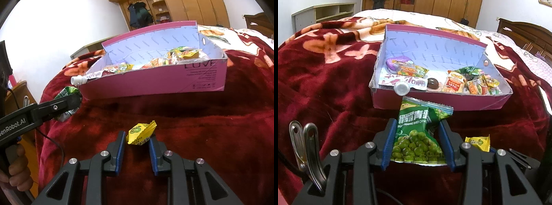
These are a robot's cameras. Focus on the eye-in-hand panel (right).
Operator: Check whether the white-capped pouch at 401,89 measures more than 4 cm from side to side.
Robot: no
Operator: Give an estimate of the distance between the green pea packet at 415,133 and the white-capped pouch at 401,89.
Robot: approximately 5.3 cm
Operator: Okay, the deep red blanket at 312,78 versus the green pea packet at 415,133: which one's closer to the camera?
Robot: the green pea packet
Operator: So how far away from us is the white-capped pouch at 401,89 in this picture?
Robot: approximately 13.4 cm
